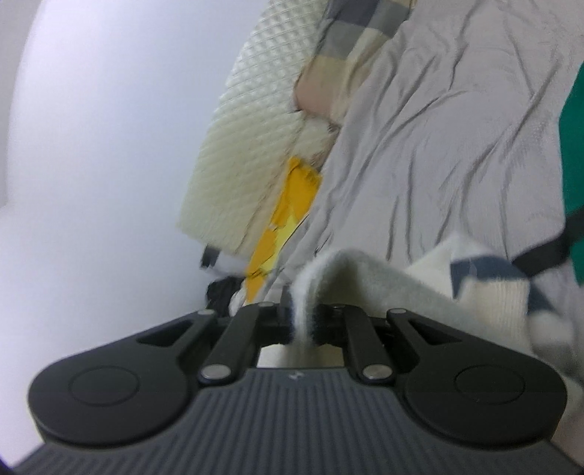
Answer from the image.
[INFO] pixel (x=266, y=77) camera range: 38.7 in
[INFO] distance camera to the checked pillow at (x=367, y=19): 28.9 in
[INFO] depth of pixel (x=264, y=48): 36.0 in
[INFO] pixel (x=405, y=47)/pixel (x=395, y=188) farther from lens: pixel (x=405, y=47)
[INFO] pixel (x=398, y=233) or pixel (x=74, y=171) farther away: pixel (x=74, y=171)
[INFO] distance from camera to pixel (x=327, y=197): 31.3 in
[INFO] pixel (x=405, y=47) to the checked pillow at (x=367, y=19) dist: 10.9 in
